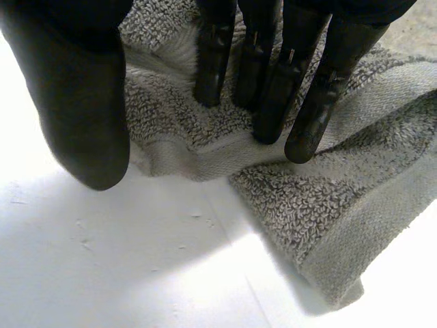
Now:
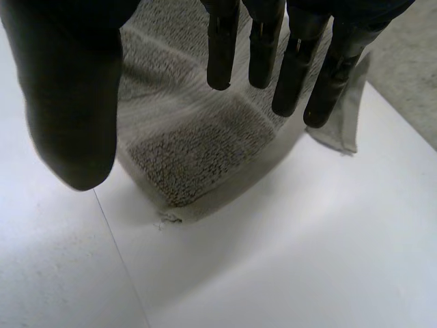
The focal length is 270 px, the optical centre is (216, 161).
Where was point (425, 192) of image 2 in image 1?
out of view
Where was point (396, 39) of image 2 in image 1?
[416, 21]
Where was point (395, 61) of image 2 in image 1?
[413, 43]
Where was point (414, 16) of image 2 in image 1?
out of view
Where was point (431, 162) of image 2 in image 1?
out of view
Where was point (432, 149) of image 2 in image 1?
out of view
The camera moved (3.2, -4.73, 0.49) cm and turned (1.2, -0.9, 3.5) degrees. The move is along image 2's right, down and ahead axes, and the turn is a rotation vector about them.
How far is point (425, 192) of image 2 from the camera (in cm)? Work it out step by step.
In image 1: out of view, so can't triangulate
Depth ≈ 34.0 cm
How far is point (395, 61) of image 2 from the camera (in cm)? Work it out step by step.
In image 1: (413, 43)
Lens distortion: small
With the camera's turn undone = (413, 43) rotated by (-1.2, 0.9, -3.5) degrees = (410, 36)
Shift in y = 36 - 61 = -25 px
Pixels from centre = 36 - 161 = -125 px
Depth = (focal length × move down - pixels from centre × move ahead) / shift = (270 × (-4.73) - (-125) × 0.49) / (-25) = (-1277.1 - (-61.25)) / (-25) = -1215.85 / (-25) = 48.6 cm
